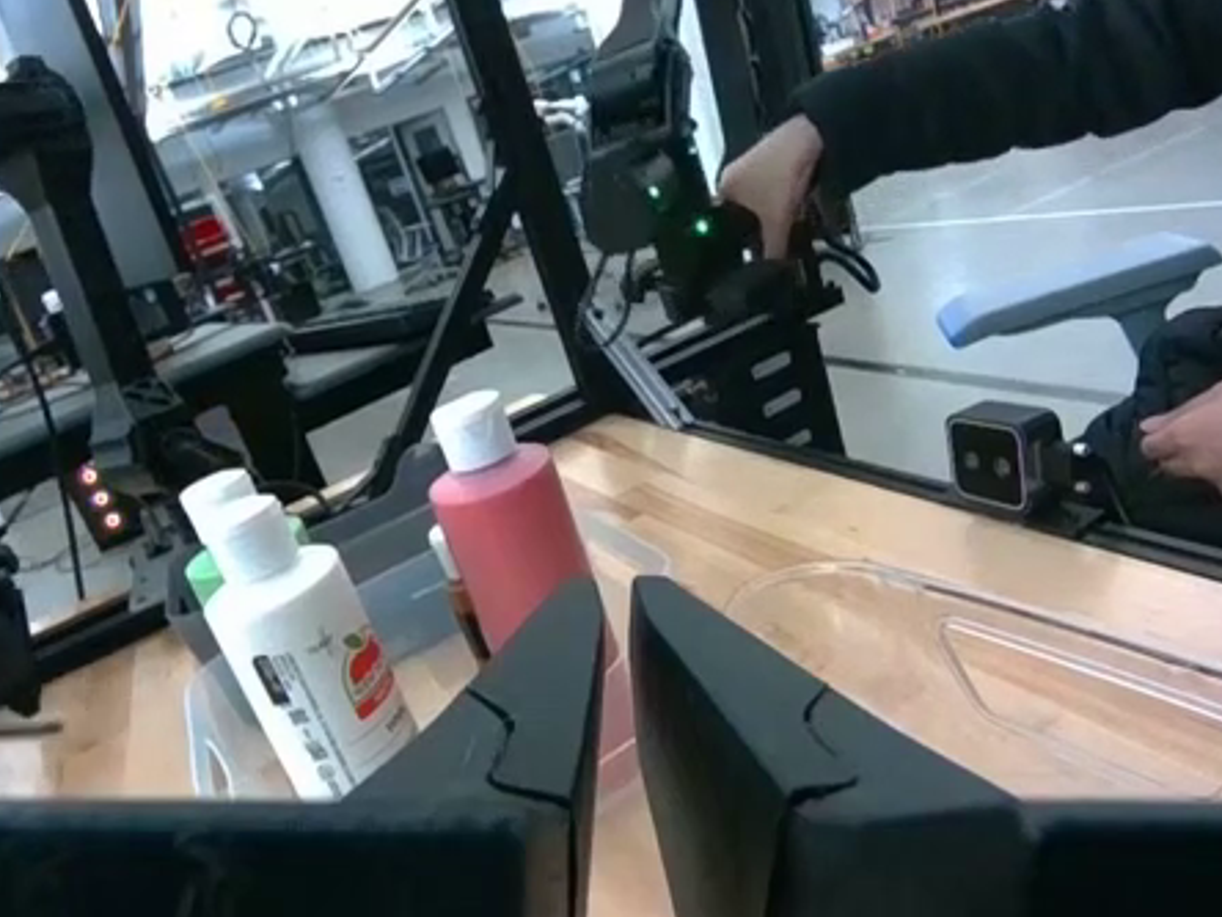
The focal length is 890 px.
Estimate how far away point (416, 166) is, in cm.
352.3
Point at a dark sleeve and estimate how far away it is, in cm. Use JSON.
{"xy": [1055, 75], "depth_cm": 51.5}
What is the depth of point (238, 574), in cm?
30.3
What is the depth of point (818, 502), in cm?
54.4
